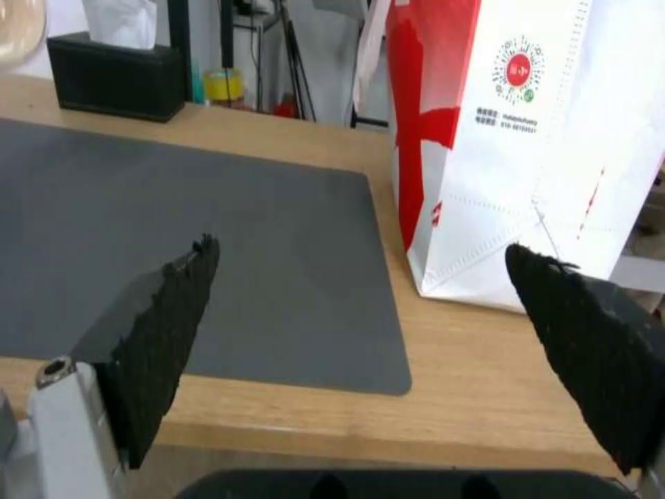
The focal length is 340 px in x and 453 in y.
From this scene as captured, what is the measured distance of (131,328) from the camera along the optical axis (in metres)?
0.078

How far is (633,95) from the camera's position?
309mm

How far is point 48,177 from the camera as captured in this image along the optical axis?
0.469m

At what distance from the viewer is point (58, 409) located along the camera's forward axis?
63 mm

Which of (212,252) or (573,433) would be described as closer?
(212,252)

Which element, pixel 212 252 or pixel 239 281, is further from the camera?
pixel 239 281

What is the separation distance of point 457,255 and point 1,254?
0.490 meters

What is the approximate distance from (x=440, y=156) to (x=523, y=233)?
10.8 centimetres

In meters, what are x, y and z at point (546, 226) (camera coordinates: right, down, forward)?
(0.222, -0.019, 0.353)

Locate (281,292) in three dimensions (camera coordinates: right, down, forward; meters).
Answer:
(-0.060, 0.035, 0.382)

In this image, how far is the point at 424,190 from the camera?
1.226 feet

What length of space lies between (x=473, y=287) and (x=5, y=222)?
54.6 cm

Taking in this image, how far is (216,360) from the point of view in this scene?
0.309 metres

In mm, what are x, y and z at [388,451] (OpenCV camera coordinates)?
(46, 130, 289)

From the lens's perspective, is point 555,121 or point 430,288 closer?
point 555,121

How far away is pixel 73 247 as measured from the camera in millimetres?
379

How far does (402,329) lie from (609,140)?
0.795 feet

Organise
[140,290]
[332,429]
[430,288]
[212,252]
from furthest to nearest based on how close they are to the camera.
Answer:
[430,288]
[332,429]
[212,252]
[140,290]

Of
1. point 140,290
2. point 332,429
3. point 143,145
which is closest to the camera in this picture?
point 140,290

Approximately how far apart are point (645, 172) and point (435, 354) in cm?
24.3

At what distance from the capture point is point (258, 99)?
6.124 feet

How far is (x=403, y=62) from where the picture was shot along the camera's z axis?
37.7 centimetres

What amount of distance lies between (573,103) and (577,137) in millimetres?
25
